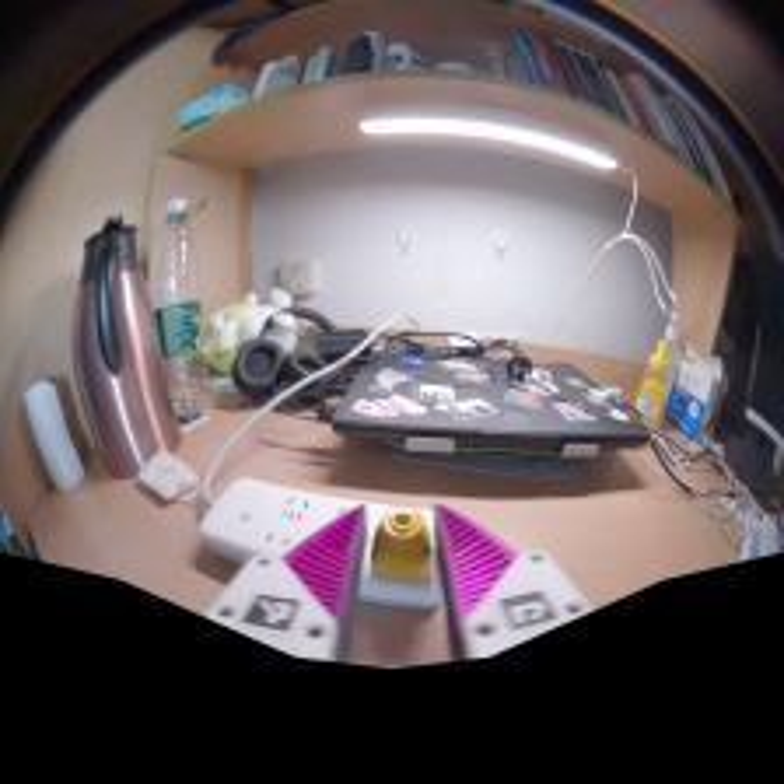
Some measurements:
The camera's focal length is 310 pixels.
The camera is 7.7 inches above the table.
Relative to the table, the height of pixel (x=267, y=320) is 4.2 inches.
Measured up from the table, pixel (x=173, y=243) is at 9.9 inches.
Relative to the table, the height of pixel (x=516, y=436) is 2.2 inches.
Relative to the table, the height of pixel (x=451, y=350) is 2.6 inches.
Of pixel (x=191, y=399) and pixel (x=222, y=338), pixel (x=222, y=338) is higher.
